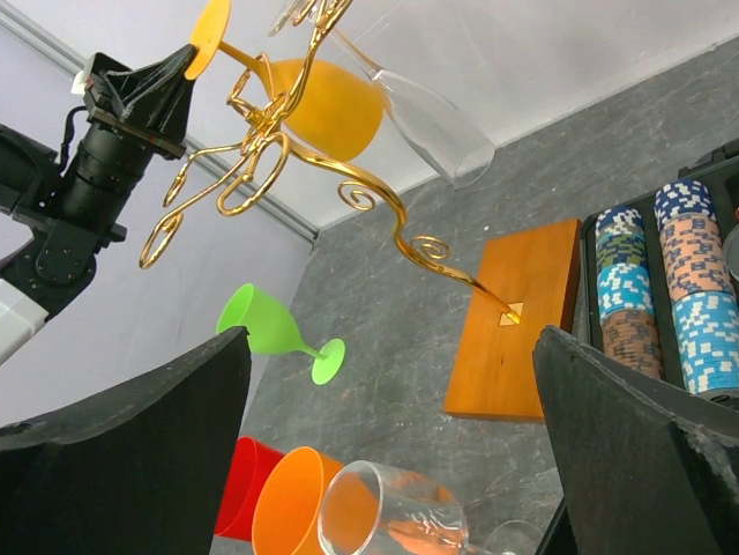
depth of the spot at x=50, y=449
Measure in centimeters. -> 6.6
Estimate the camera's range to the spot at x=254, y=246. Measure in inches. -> 40.9
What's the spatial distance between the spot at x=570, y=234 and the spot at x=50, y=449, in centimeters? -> 50.0
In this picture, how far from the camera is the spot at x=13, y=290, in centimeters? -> 44.9
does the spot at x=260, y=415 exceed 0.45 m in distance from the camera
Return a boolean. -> true
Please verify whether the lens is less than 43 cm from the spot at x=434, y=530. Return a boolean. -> true
